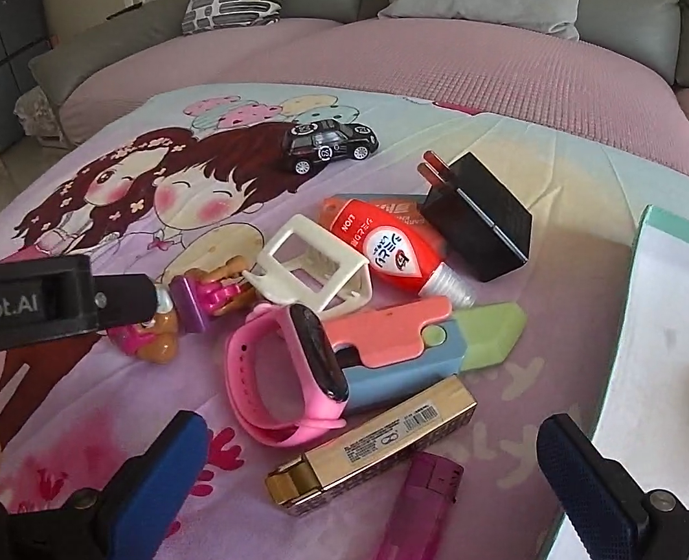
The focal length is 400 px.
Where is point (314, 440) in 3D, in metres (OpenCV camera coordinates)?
(-0.012, 0.058, 0.137)

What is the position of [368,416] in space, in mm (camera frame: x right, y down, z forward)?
(9, 55, 153)

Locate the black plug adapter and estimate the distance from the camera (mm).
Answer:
(482, 223), 173 mm

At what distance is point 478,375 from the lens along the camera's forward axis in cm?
15.9

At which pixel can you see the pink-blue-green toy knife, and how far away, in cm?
(427, 347), 15.6 cm

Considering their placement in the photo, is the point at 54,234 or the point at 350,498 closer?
the point at 350,498

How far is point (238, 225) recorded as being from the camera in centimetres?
25.0

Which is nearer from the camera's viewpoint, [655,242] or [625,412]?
[625,412]

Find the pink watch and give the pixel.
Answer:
(291, 373)

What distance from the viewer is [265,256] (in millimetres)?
194

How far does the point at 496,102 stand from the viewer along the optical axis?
370 mm

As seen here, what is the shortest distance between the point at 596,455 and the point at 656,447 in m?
0.082

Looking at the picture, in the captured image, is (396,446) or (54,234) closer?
(396,446)

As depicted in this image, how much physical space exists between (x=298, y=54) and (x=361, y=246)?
53.0 centimetres

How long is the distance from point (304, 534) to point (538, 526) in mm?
86

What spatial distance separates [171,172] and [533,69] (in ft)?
1.475

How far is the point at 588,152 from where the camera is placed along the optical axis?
0.879ft

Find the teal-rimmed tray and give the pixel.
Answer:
[631,308]

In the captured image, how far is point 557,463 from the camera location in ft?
0.283

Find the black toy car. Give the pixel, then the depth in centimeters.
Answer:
[330, 142], 27.2 centimeters

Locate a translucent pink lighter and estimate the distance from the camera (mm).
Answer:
(405, 554), 110 mm

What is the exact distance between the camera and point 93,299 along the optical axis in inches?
3.30

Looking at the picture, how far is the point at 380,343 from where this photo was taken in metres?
0.158
